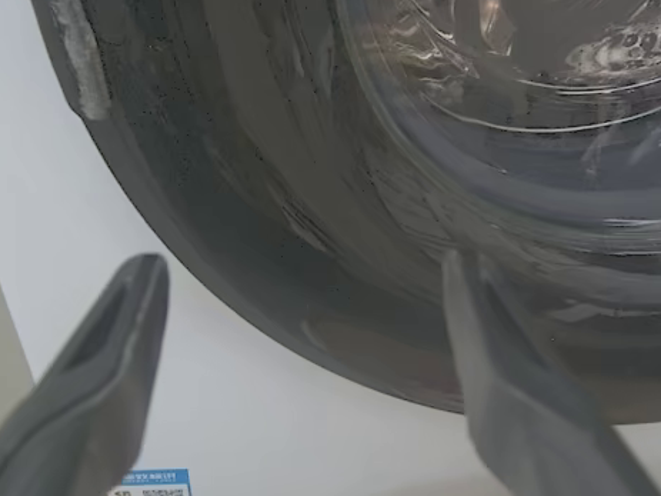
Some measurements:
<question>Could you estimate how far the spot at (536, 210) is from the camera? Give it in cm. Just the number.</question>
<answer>33.8</answer>
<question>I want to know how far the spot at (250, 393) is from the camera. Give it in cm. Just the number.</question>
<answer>41.2</answer>
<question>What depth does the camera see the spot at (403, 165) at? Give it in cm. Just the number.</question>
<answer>30.4</answer>
